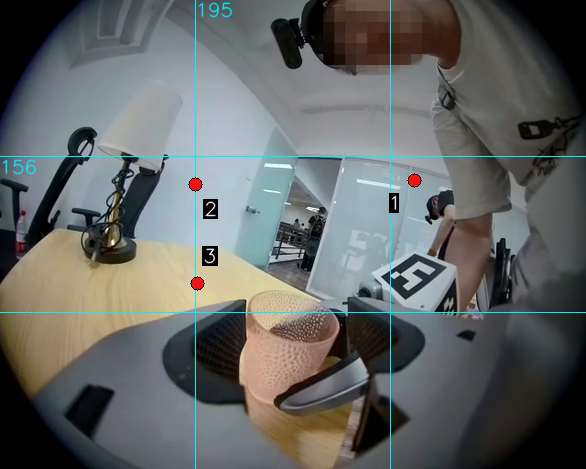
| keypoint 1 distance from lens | 1.62 metres. |
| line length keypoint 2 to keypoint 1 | 2.81 metres. |
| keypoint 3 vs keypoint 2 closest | Keypoint 3. |
